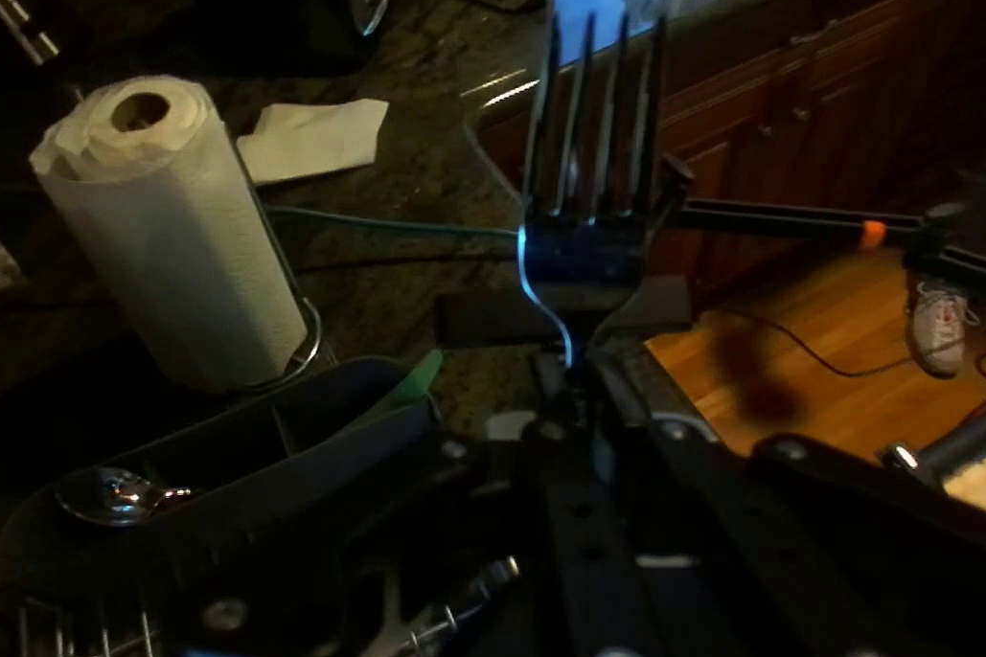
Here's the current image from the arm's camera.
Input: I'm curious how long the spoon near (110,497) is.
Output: About 75 mm.
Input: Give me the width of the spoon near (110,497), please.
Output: About 37 mm.
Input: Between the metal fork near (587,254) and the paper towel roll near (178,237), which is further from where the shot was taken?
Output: The paper towel roll.
